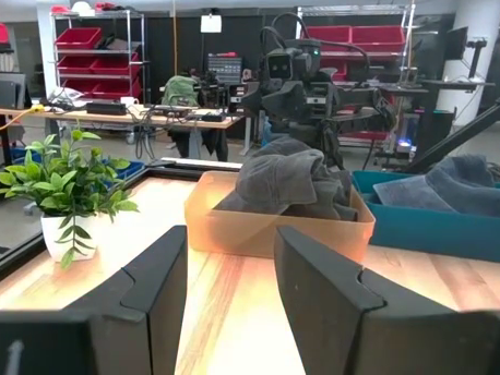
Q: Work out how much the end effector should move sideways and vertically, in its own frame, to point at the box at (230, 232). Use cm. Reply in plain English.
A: The alignment correction needed for the box at (230, 232) in the tool frame is 3.0 centimetres to the right and 17.5 centimetres down.
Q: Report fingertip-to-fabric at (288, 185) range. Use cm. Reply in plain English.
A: The fabric at (288, 185) is located 36.1 centimetres from the end effector's fingertips.
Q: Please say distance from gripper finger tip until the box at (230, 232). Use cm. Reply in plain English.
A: From the end effector fingertips to the box at (230, 232) it is 37.9 centimetres.
